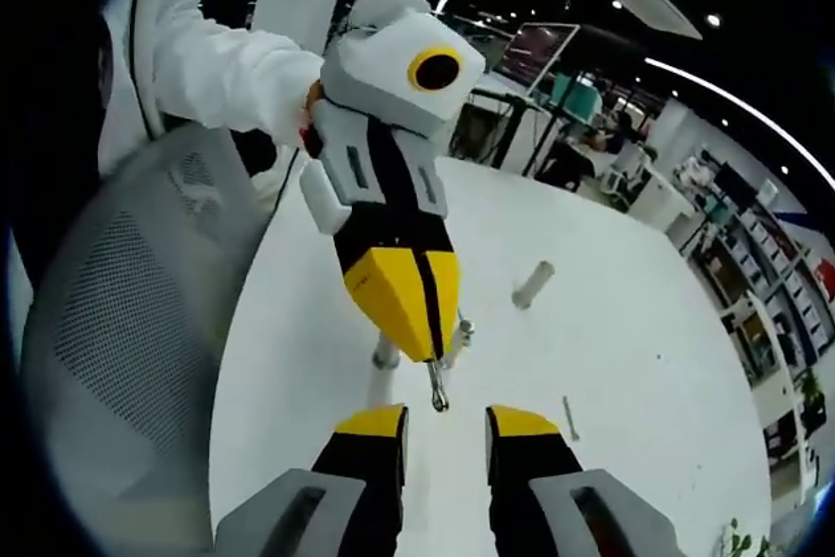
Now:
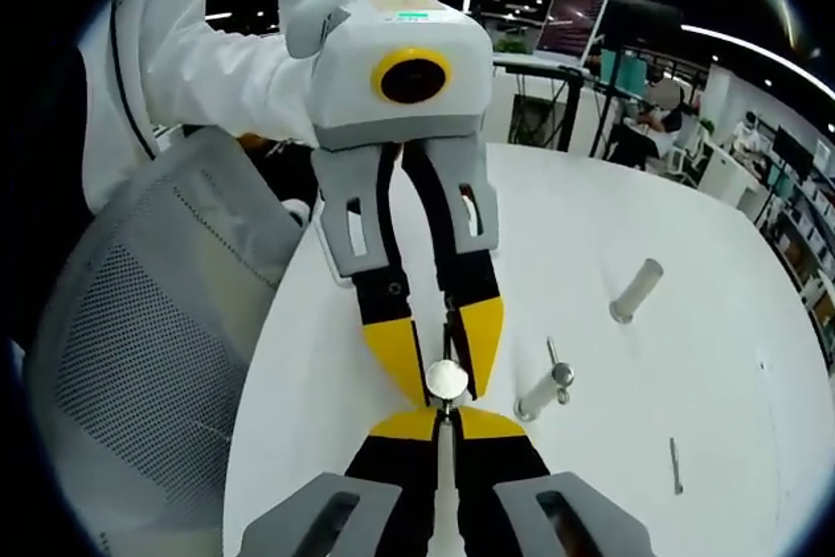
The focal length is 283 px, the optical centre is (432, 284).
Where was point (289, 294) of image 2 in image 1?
[259, 267]
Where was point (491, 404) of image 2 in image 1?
hidden
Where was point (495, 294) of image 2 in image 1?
moved
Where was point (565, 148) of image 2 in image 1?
[498, 166]
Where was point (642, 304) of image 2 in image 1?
[538, 295]
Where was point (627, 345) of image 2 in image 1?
[525, 325]
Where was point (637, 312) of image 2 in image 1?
[534, 301]
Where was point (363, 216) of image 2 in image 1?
moved
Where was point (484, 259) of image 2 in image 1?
moved
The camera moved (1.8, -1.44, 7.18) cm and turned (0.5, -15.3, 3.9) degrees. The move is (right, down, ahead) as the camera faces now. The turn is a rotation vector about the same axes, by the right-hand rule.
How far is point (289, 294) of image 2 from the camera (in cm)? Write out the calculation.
Match in image 1: (259, 267)
Lens distortion: too large to triangulate
Depth ~ 23.2 cm
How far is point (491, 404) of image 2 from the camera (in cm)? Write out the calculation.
Match in image 1: hidden, so can't triangulate
Depth ~ 17.4 cm
